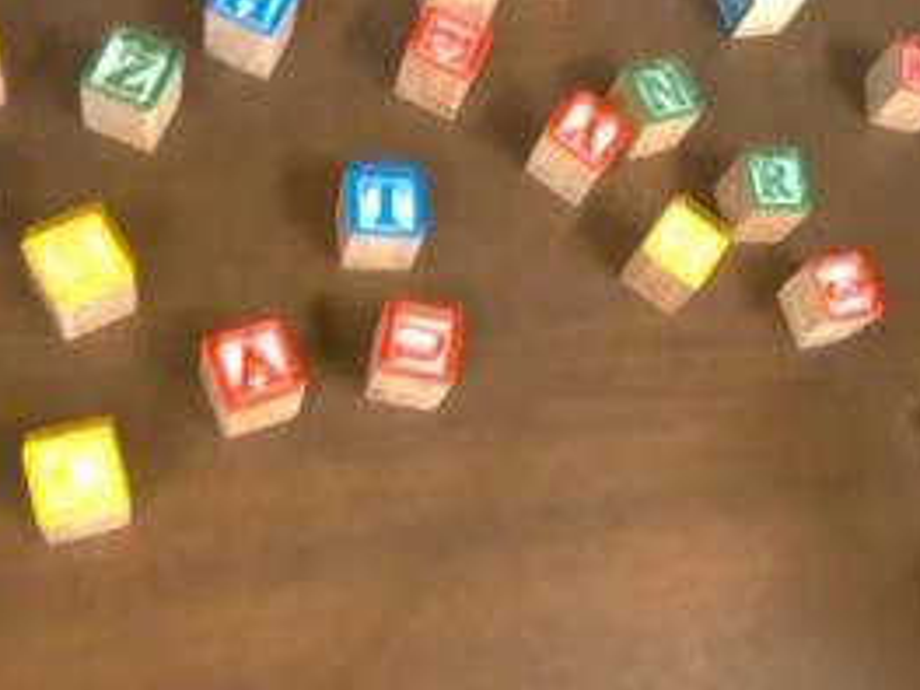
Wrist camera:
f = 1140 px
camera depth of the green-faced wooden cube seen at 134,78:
0.44 meters
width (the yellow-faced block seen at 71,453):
0.03 meters
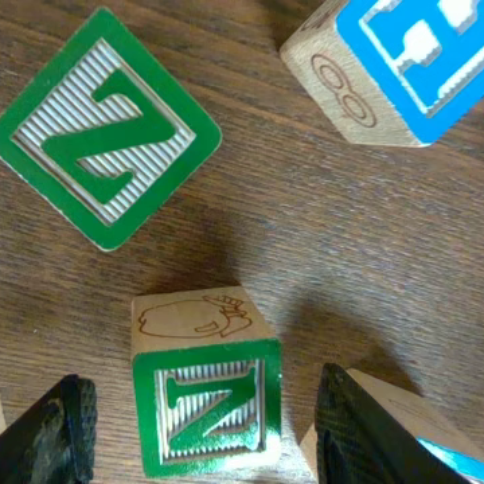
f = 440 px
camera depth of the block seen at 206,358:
0.09 meters
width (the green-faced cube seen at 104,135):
0.03 meters
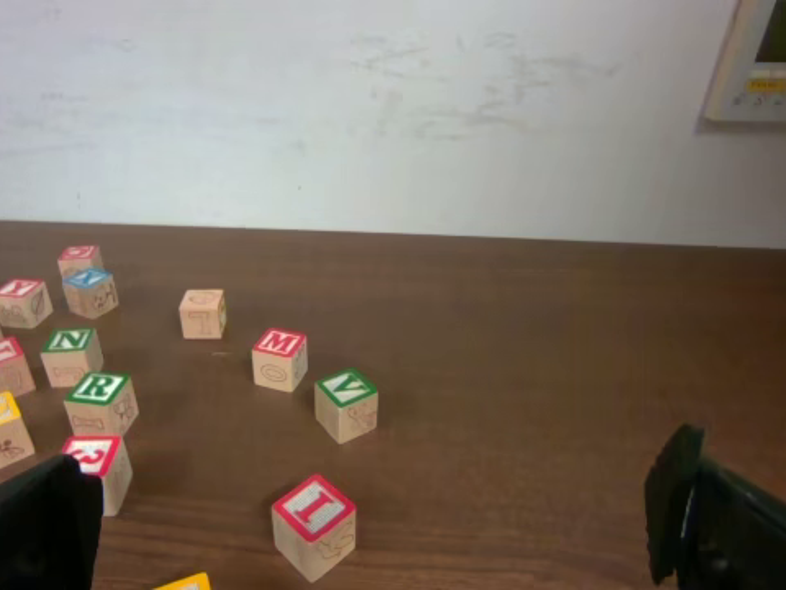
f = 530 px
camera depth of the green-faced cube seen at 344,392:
0.33 meters
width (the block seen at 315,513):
0.04 meters
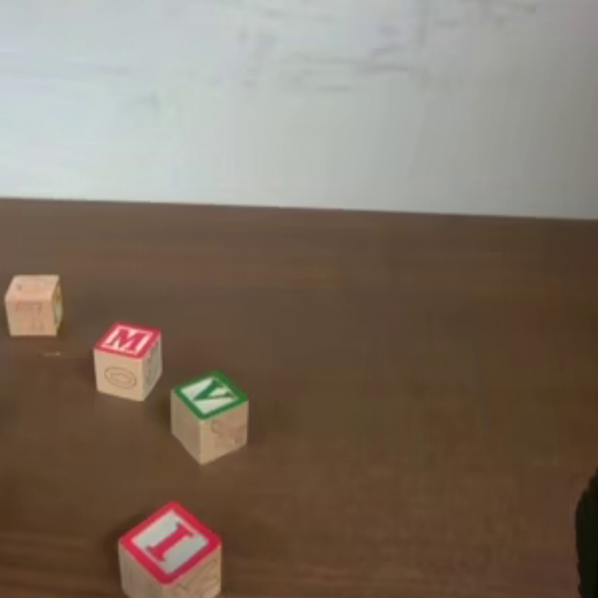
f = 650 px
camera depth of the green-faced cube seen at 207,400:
0.33 meters
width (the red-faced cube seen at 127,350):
0.04 meters
